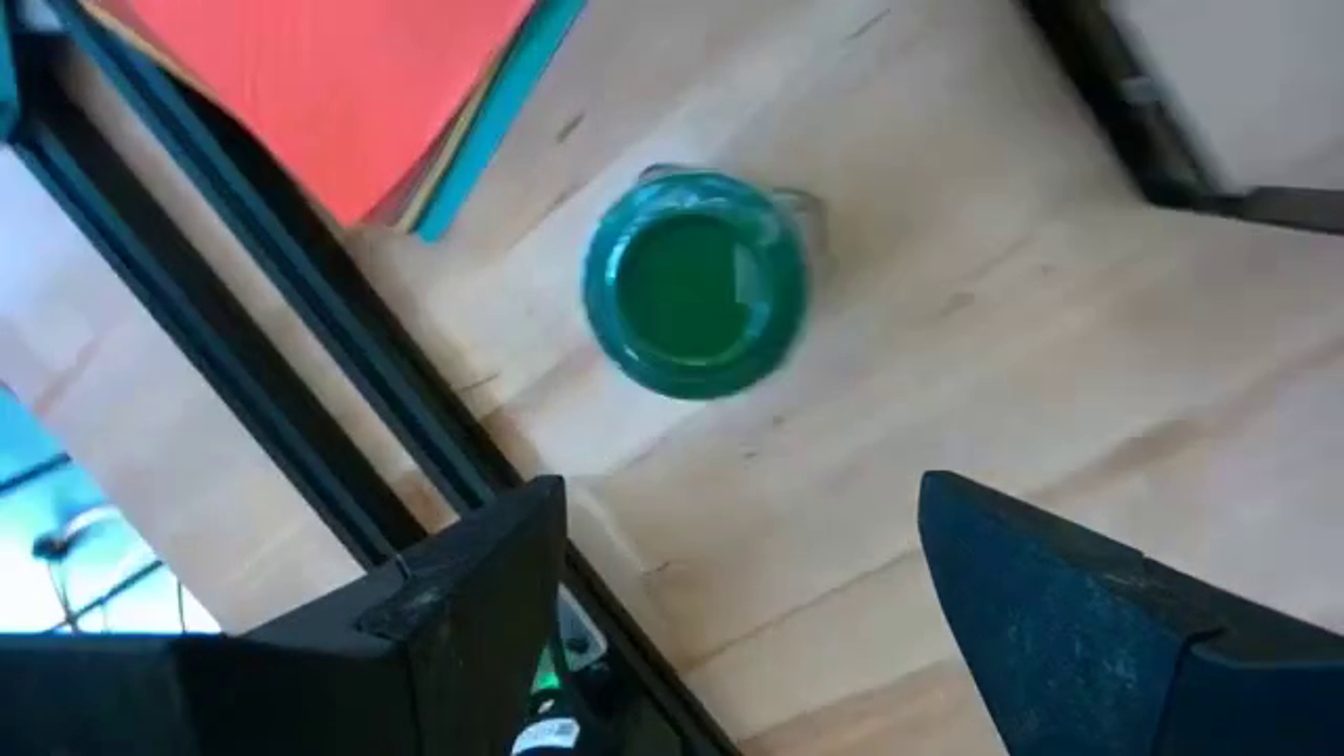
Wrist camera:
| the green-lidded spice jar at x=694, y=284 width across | 44 mm |
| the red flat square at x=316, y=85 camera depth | 225 mm |
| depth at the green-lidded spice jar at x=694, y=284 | 128 mm |
